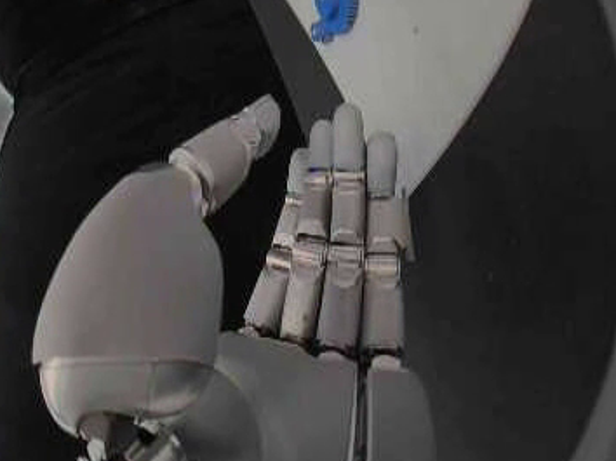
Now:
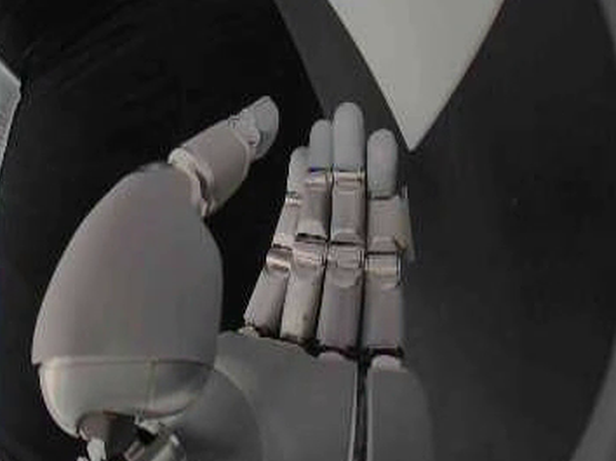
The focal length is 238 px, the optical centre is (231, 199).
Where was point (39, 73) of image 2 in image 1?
[32, 92]
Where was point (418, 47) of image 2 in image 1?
[403, 114]
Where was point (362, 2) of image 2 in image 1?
[351, 58]
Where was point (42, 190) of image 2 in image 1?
[31, 210]
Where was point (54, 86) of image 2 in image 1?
[48, 105]
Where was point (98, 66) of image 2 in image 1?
[91, 90]
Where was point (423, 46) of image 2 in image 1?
[409, 113]
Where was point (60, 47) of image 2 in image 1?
[55, 66]
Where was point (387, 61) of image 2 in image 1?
[372, 121]
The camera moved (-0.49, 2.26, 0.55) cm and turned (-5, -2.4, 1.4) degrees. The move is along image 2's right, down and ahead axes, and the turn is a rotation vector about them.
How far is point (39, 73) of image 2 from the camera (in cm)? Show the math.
In image 1: (32, 92)
Lens distortion: too large to triangulate
Estimated depth: about 140.2 cm
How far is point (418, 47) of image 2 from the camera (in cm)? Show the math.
In image 1: (403, 114)
Lens distortion: too large to triangulate
Estimated depth: about 12.4 cm
